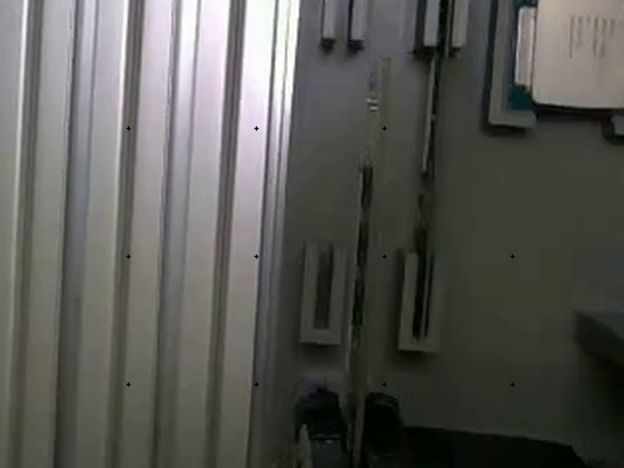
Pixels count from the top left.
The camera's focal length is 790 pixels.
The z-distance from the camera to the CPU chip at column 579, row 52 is 11.3 inches.
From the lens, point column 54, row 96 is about 11.9 inches away.
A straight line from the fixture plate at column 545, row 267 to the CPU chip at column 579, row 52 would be 3.2 inches long.
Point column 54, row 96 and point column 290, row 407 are 6.0 inches apart.
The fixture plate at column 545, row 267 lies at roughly 12.1 inches from the camera.
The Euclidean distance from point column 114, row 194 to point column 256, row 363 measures 3.5 inches.
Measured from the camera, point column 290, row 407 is 12.3 inches away.
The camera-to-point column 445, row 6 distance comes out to 10.8 inches.
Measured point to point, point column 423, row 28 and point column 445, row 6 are 0.4 inches apart.
